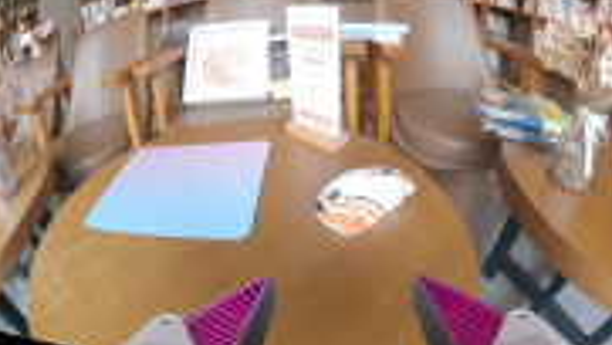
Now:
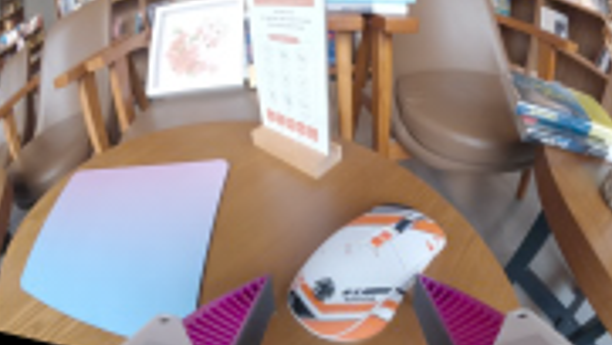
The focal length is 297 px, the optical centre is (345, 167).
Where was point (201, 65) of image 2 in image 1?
[230, 79]
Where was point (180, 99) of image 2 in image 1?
[213, 107]
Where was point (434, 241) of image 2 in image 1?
[404, 181]
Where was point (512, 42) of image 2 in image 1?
[510, 65]
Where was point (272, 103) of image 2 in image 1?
[301, 103]
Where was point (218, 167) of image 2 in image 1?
[262, 145]
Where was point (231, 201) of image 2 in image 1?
[274, 163]
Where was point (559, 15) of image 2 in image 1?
hidden
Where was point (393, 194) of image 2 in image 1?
[381, 161]
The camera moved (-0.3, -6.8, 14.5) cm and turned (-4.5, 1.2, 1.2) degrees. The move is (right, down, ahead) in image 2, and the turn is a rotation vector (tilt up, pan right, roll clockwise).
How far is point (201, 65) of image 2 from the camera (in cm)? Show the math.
In image 1: (230, 79)
Lens distortion: too large to triangulate
Depth by eye ≈ 70.6 cm
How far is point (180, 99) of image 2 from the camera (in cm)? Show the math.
In image 1: (213, 107)
Lens distortion: too large to triangulate
Depth by eye ≈ 67.6 cm
